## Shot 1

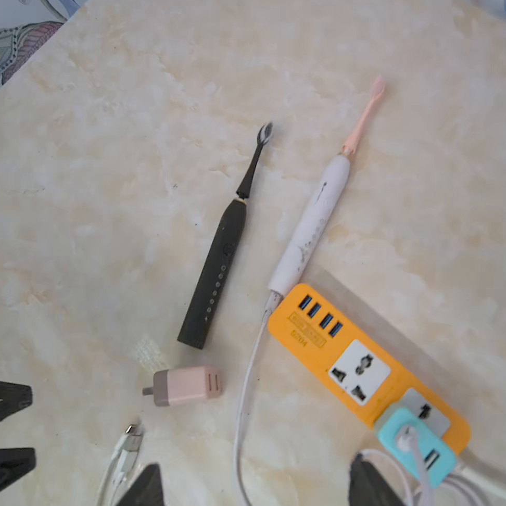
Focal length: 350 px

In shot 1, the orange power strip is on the right.
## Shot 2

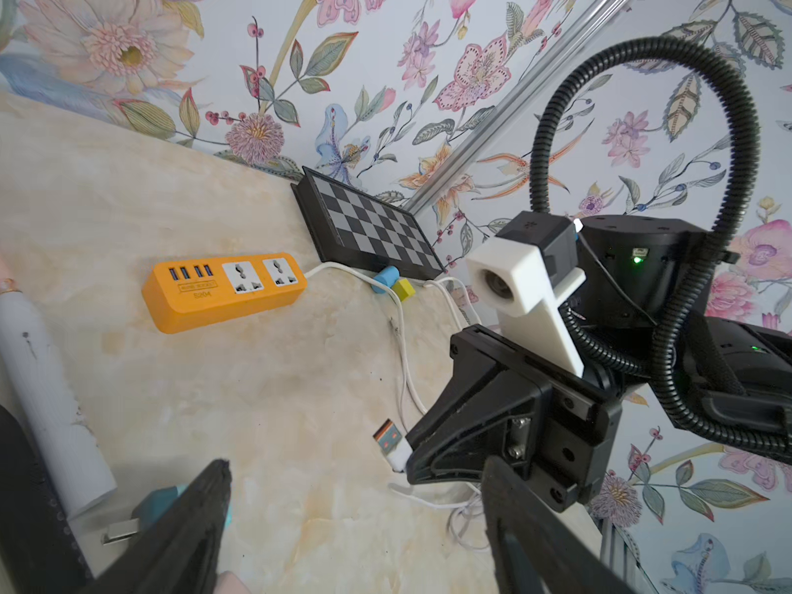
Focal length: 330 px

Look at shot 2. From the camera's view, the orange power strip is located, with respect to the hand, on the left.
